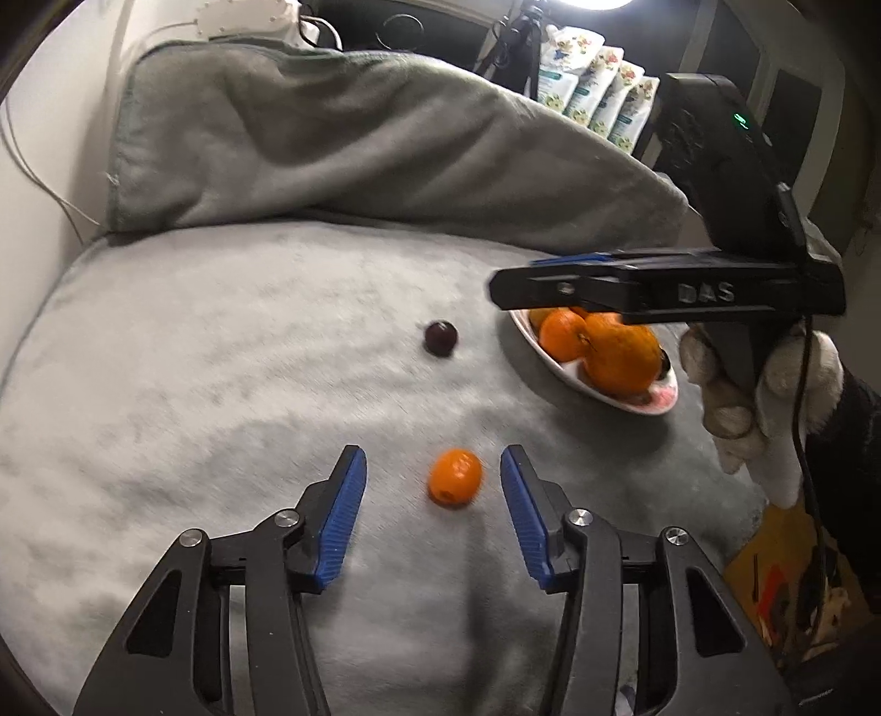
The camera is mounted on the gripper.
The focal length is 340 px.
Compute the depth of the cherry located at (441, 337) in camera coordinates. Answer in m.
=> 0.222 m
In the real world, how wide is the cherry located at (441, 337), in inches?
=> 0.9 in
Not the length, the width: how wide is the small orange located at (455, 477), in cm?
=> 2.5 cm
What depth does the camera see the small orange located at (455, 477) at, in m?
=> 0.145 m
